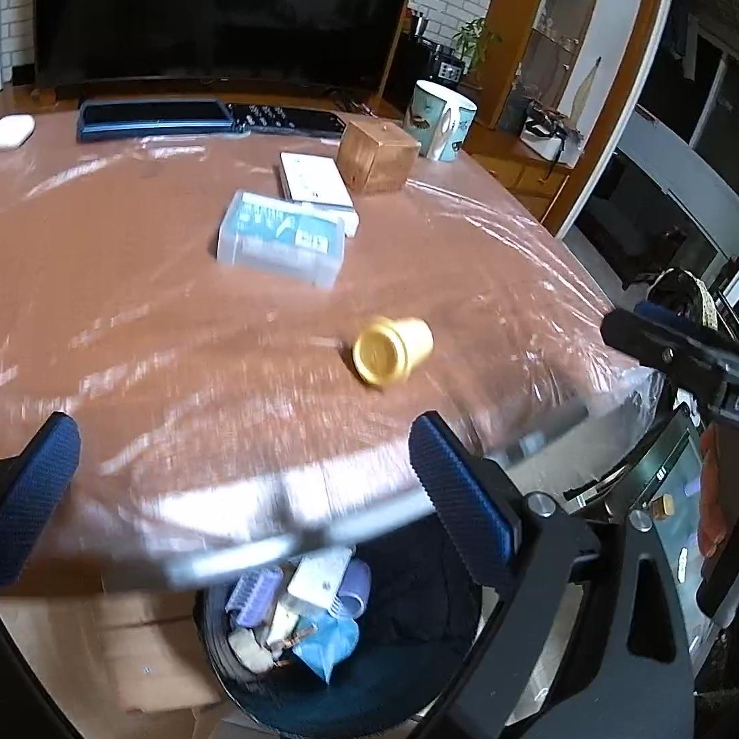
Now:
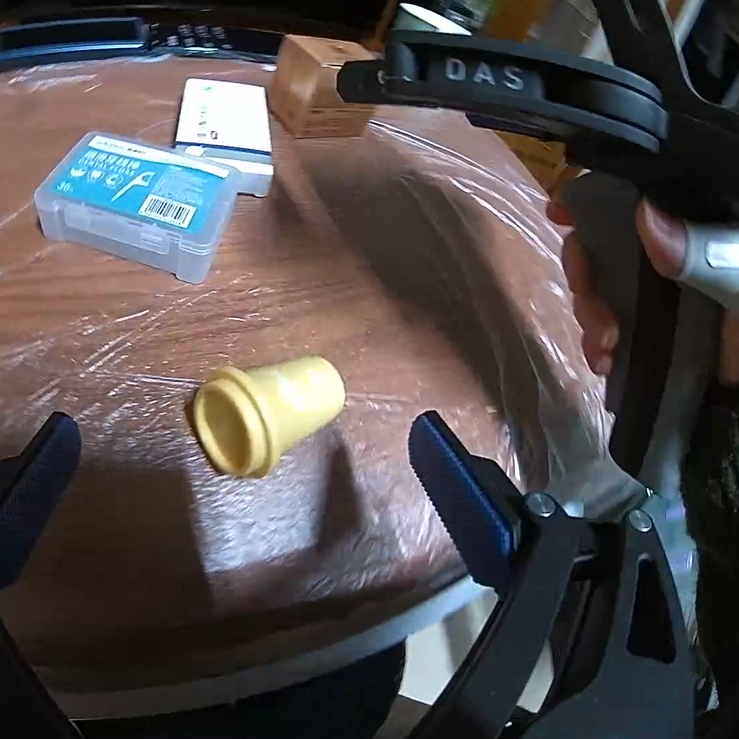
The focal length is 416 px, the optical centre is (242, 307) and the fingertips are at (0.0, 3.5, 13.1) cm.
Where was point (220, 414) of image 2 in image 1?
[374, 347]
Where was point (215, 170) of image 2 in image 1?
[329, 218]
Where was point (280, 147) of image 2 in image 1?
[352, 202]
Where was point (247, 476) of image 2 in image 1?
[391, 384]
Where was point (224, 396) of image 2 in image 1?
[377, 334]
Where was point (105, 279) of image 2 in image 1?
[269, 286]
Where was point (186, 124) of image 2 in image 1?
[295, 187]
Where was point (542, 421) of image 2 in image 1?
[549, 365]
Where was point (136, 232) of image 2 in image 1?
[295, 255]
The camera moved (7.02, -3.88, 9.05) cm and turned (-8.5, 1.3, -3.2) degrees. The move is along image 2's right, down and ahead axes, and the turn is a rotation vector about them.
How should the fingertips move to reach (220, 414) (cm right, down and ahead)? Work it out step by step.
Match in image 1: (374, 347)
Lens distortion: small
Corrected for the turn = (374, 347) rotated by (8.5, -1.3, 3.2) degrees = (362, 292)
Parallax in x = 362 − 220 = 142 px
Pixels from centre = 362 − 242 = 120 px
Depth = (focal length × move right − pixels from centre × move ahead) / parallax = (416 × 7.02 − 120 × 9.05) / 142 = (2920.32 − 1086) / 142 = 1834.32 / 142 = 12.9 cm
Right of the camera = (x − centre x) × depth / focal length = (220 − 242) × 12.9 / 416 = -0.7 cm
Down from the camera = (y − centre y) × depth / focal length = (414 − 307) × 12.9 / 416 = 3.3 cm
From the fingertips = (right, down, depth) − fingertips = (-0.7, 3.3, 12.9) − (0.0, 3.5, 13.1) = (-0.7, -0.2, -0.2) cm
Between the fingers? yes
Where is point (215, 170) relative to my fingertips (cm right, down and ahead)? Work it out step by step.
Match in image 1: (329, 218)
Lens distortion: small
Corrected for the turn = (329, 218) rotated by (8.5, -1.3, 3.2) degrees = (330, 157)
Parallax in x = 330 − 215 = 115 px
Pixels from centre = 330 − 242 = 88 px
Depth = (focal length × move right − pixels from centre × move ahead) / parallax = (416 × 7.02 − 88 × 9.05) / 115 = (2920.32 − 796.4) / 115 = 2123.92 / 115 = 18.5 cm
Right of the camera ≈ -1.3 cm
Down from the camera ≈ -6.3 cm
From the fingertips = (right, down, depth) − fingertips = (-1.3, -6.3, 18.5) − (0.0, 3.5, 13.1) = (-1.3, -9.8, 5.4) cm
Between the fingers? no
